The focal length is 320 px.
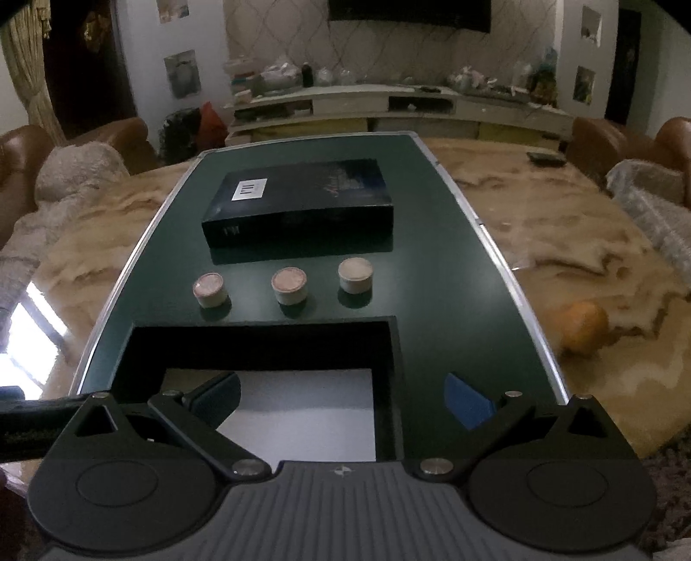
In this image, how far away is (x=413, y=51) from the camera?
5.341 feet

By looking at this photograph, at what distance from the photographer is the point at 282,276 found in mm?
366

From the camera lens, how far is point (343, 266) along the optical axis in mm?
373

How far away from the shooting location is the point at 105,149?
1008mm

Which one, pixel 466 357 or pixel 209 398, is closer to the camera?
pixel 209 398

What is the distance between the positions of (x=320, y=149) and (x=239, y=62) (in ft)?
5.059

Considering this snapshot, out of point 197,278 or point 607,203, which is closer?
point 197,278

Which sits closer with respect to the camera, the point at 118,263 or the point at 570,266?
the point at 570,266

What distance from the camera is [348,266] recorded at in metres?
0.372

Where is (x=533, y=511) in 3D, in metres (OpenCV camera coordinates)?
(0.031, 0.036, 0.037)

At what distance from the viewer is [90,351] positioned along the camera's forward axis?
0.324 metres

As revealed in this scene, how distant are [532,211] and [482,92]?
166.3cm

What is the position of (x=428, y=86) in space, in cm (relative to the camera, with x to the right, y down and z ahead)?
(56.6, -139.1, 175.1)

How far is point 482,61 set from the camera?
64.87 inches

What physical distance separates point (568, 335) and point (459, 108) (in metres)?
1.914

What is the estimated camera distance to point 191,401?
89 mm

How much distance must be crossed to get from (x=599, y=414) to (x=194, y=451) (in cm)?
10.4

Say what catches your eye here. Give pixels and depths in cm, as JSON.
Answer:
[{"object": "white label", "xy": [250, 189], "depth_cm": 46.9}, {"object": "dark green mat", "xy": [449, 276], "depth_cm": 38.8}, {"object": "orange", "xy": [584, 327], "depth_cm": 28.3}, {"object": "glossy marble table", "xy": [582, 258], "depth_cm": 42.6}, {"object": "dark remote", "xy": [546, 158], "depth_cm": 68.2}]
